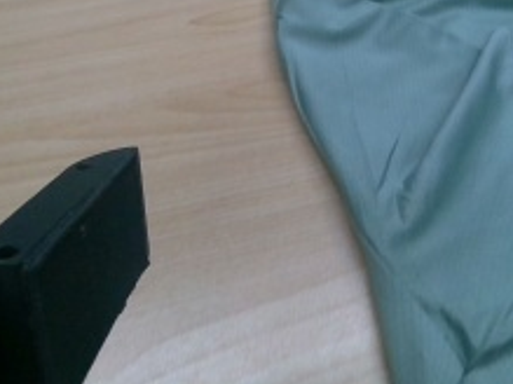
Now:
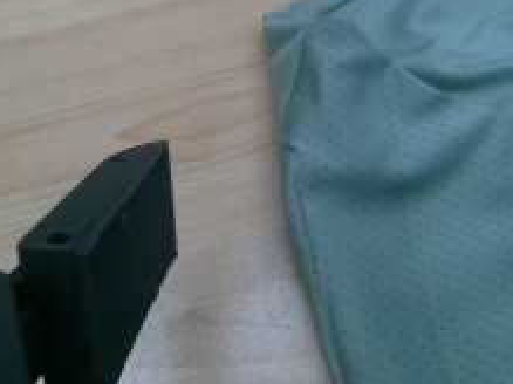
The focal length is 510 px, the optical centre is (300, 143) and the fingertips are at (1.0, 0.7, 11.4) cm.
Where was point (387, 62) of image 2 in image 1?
out of view
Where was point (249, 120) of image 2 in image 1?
[258, 16]
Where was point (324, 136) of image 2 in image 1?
[296, 11]
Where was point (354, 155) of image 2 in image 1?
[311, 20]
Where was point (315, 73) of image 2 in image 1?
out of view
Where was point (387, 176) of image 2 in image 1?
[325, 30]
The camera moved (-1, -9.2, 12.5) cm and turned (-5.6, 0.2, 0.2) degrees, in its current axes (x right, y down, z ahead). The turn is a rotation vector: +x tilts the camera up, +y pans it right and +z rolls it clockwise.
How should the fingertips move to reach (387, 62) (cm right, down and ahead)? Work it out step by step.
Match in image 1: out of view, so can't triangulate
Depth by eye ≈ 14.0 cm
Right of the camera = (x - centre x) * depth / focal length = (387 - 300) * 14.0 / 510 = 2.4 cm
Down from the camera = (y - centre y) * depth / focal length = (62 - 143) * 14.0 / 510 = -2.2 cm
From the fingertips = (right, down, depth) - fingertips = (2.4, -2.2, 14.0) - (1.0, 0.7, 11.4) = (1.4, -2.9, 2.6) cm
Between the fingers? no
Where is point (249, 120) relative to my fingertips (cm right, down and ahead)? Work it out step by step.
Match in image 1: (258, 16)
Lens distortion: small
With the camera's turn undone = (258, 16) rotated by (5.6, -0.2, -0.2) degrees = (254, -38)
Parallax in y = -38 - 120 = -158 px
Pixels from centre = -38 - 143 = -181 px
Depth = (focal length * move down - pixels from centre * move ahead) / parallax = (510 * (-9.2) - (-181) * 12.5) / (-158) = (-4692 - (-2262.5)) / (-158) = -2429.5 / (-158) = 15.4 cm
Right of the camera = (x - centre x) * depth / focal length = (249 - 300) * 15.4 / 510 = -1.5 cm
Down from the camera = (y - centre y) * depth / focal length = (120 - 143) * 15.4 / 510 = -0.7 cm
From the fingertips = (right, down, depth) - fingertips = (-1.5, -0.7, 15.4) - (1.0, 0.7, 11.4) = (-2.5, -1.4, 4.0) cm
Between the fingers? no
